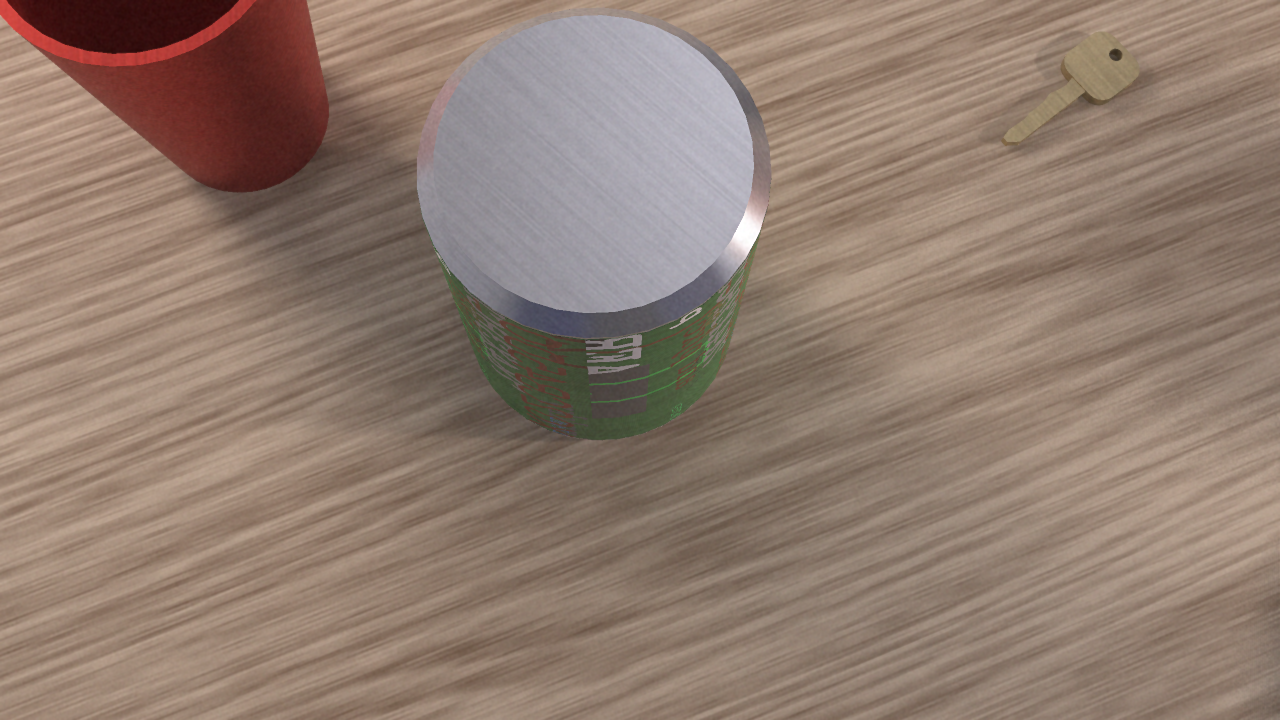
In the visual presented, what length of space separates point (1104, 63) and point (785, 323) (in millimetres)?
124

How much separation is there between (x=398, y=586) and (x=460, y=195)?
13.2 cm

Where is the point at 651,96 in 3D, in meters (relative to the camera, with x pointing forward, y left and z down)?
(0.292, -0.002, -0.055)

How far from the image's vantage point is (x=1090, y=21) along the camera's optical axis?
421 mm

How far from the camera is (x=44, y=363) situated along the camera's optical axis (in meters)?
0.389

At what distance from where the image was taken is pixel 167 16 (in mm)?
388

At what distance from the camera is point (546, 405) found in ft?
1.151

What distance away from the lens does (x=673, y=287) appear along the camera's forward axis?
0.282 meters

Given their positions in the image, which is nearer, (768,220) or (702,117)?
(702,117)

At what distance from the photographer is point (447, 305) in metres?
0.395

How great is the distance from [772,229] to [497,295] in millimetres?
139

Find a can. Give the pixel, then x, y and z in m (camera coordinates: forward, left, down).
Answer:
(595, 215), at (0.285, 0.009, -0.029)

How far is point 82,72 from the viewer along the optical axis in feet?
1.026

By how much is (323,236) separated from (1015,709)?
230mm

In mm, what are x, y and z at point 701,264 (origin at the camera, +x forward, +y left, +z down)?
(283, -12, -19)

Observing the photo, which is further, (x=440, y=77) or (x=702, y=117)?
(x=440, y=77)

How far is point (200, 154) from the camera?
0.367m
